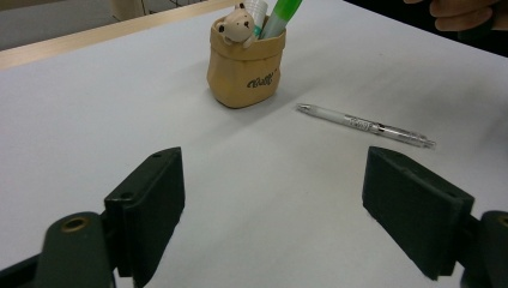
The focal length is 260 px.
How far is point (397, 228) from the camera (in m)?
0.083
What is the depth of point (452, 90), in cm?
35.5
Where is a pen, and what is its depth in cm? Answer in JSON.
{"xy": [413, 138], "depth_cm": 27.1}
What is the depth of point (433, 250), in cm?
7.0
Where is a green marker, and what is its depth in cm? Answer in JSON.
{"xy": [277, 25], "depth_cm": 26.8}
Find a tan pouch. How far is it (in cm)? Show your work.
Position in the image: (243, 69)
Opposite edges: (210, 60), (280, 71)
Span in the image = √((280 − 210)² + (71 − 60)²) = 71 px
True span ≈ 7.6 cm
Distance from the camera = focal length × true span / span in the image = 260 × 7.6 / 71 = 27.8 cm
